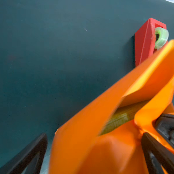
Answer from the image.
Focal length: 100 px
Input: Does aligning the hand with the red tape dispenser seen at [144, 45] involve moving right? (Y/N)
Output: Y
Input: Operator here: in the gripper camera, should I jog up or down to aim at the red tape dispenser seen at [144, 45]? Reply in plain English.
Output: Shift up.
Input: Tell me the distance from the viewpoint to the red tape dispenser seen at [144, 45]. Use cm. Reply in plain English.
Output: Approximately 26.7 cm.
